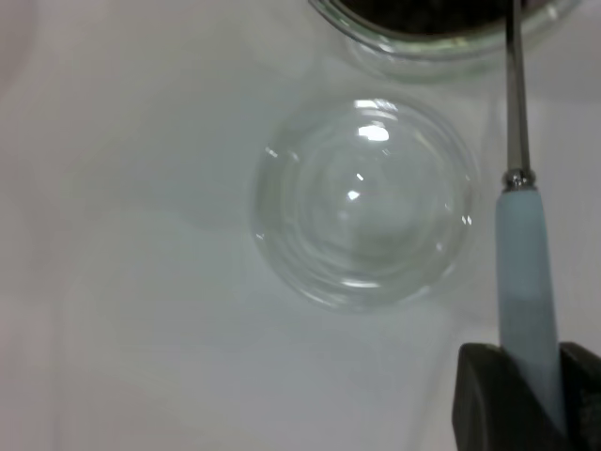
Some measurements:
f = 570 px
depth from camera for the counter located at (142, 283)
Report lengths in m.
Roughly 0.256m
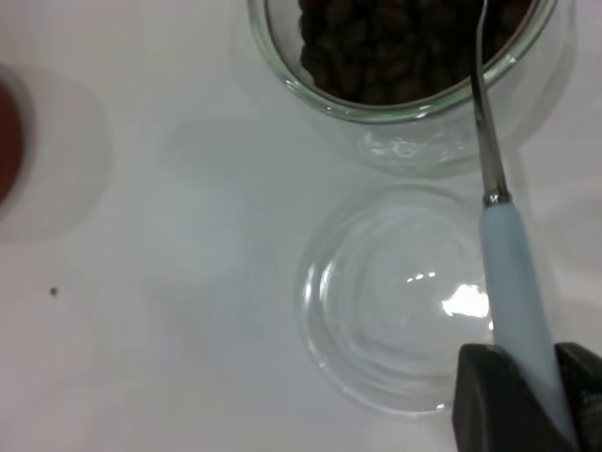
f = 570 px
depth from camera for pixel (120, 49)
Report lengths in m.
Roughly 0.284m
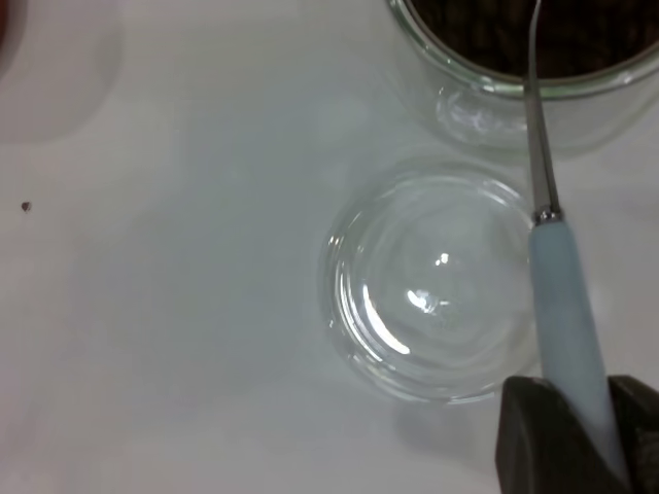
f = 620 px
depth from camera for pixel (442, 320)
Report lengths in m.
Roughly 0.231m
